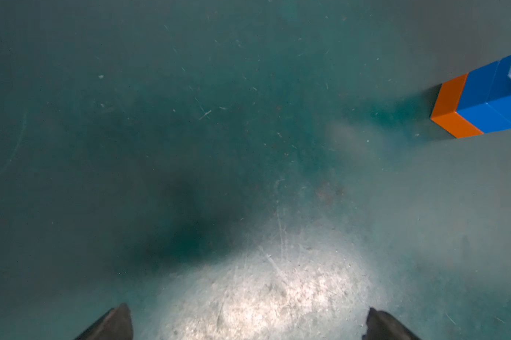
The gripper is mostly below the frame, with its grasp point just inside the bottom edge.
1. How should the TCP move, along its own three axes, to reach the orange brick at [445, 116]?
Right: 14.3 centimetres; up: 4.9 centimetres; forward: 12.1 centimetres.
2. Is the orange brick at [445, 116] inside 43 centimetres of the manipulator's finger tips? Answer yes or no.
Yes.
